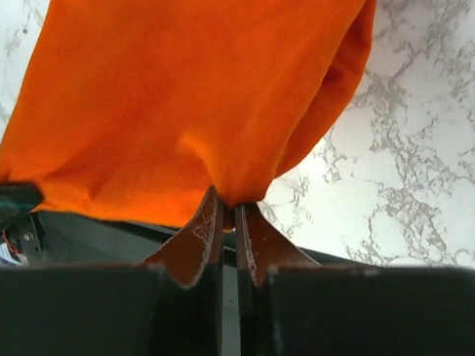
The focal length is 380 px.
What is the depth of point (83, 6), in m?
0.217
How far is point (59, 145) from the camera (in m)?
0.203
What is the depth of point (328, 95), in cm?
18.2
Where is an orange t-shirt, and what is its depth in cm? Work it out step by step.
Location: (203, 45)
Edges: (44, 25), (357, 84)
Span in the image = sqrt((357 - 44)^2 + (84 - 25)^2) = 319 px
True span: about 17.6 cm
Depth = focal length * true span / span in the image = 380 * 17.6 / 319 = 21.0 cm
